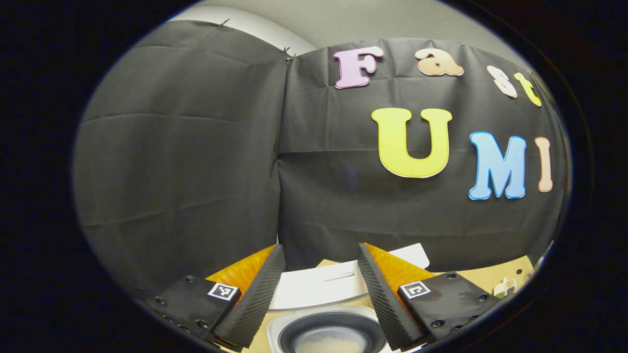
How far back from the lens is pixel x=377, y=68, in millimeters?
I'd estimate 641 millimeters.
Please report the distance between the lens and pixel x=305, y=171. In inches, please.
Maybe 32.7 inches.
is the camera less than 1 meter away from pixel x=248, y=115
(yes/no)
Yes
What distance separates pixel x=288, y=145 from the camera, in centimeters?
Depth: 89.0 centimeters.
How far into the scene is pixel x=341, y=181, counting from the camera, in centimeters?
Close to 73.0 centimeters.
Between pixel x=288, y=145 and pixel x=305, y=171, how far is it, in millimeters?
approx 197 millimeters
